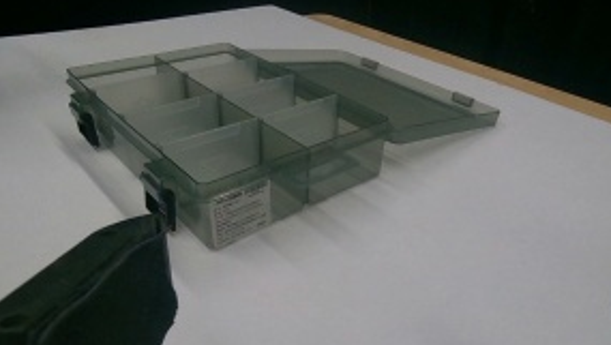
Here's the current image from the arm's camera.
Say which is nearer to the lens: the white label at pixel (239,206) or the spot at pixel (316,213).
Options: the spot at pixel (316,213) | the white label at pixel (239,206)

the white label at pixel (239,206)

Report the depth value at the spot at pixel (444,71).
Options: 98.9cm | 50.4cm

50.4cm

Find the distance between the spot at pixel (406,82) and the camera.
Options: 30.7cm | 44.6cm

44.6cm

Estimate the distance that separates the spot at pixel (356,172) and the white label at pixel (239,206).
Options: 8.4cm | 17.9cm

8.4cm

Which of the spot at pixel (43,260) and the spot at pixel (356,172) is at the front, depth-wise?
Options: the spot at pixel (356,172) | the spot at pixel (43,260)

the spot at pixel (43,260)

